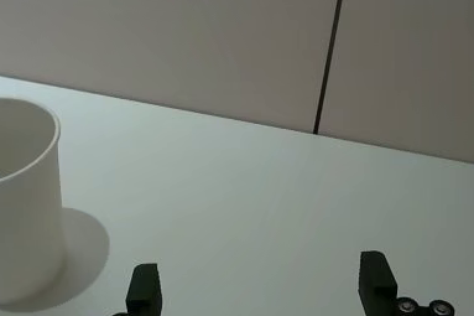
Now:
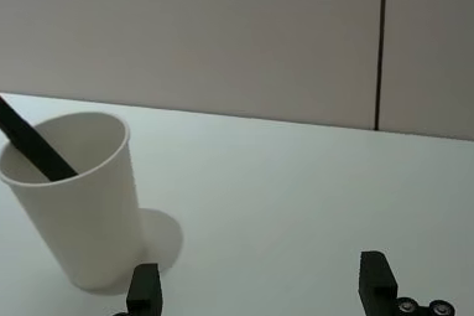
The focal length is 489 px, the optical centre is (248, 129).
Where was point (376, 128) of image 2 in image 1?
[316, 131]
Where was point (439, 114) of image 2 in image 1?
[380, 122]
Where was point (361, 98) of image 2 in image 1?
[305, 100]
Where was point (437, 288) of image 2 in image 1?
hidden
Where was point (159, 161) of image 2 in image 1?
[83, 155]
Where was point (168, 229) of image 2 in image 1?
[94, 234]
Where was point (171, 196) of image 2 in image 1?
[97, 195]
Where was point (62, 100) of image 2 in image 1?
out of view
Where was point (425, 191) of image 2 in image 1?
[365, 200]
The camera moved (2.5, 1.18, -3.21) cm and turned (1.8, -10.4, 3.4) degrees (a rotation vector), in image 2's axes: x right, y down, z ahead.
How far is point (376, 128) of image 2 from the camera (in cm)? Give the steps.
In image 1: (316, 131)
Lens distortion: small
Without the rotation = (316, 131) rotated by (-1.8, 10.4, -3.4) degrees = (410, 140)
Parallax in x = 410 - 376 = 34 px
Pixels from centre = 410 - 248 = 162 px
Depth = (focal length * move right - pixels from centre * move ahead) / parallax = (489 * 2.5 - 162 * (-3.21)) / 34 = (1222.5 - (-520.02)) / 34 = 1742.52 / 34 = 51.3 cm
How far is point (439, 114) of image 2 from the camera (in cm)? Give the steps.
In image 1: (380, 122)
Lens distortion: small
Without the rotation = (380, 122) rotated by (-1.8, 10.4, -3.4) degrees = (481, 126)
Parallax in x = 481 - 439 = 42 px
Pixels from centre = 481 - 248 = 233 px
Depth = (focal length * move right - pixels from centre * move ahead) / parallax = (489 * 2.5 - 233 * (-3.21)) / 42 = (1222.5 - (-747.93)) / 42 = 1970.43 / 42 = 46.9 cm
